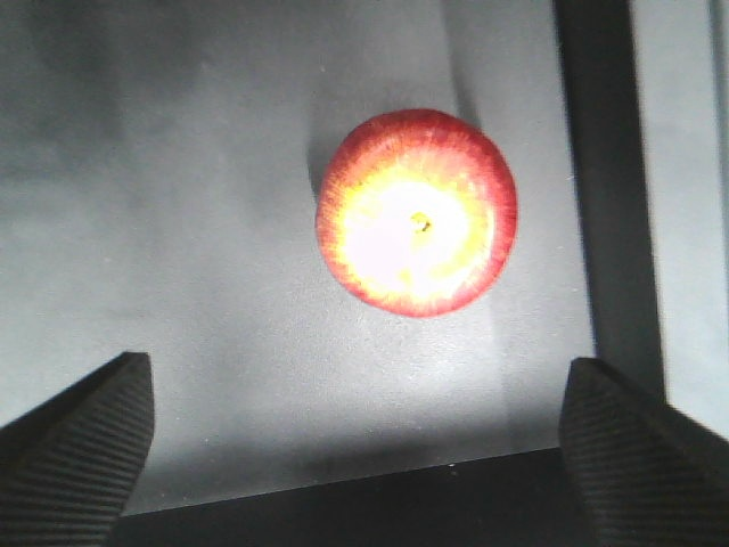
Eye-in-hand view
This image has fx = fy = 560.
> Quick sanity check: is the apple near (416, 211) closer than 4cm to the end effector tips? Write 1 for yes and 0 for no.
0
